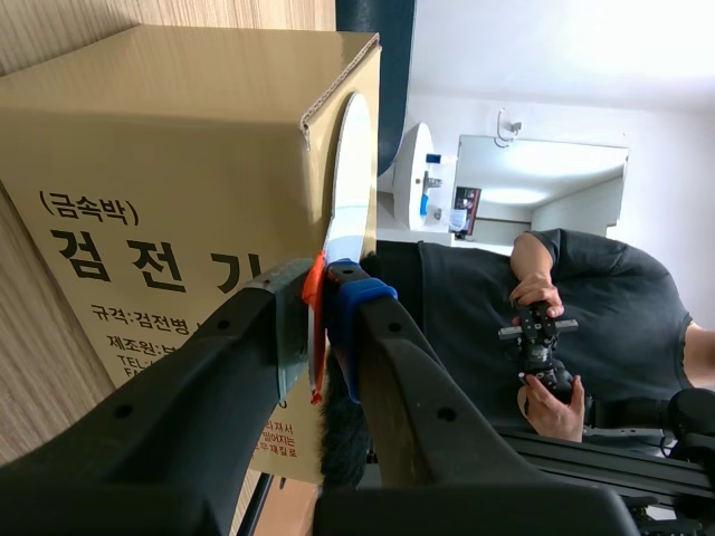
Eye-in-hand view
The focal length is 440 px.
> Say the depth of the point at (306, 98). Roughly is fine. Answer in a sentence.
The depth is 11 centimeters.
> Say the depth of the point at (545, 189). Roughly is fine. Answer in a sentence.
The depth is 278 centimeters.
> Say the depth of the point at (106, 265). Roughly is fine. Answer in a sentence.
The depth is 14 centimeters.
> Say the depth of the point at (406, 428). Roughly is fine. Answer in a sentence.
The depth is 6 centimeters.
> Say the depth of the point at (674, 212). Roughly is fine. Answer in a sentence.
The depth is 225 centimeters.
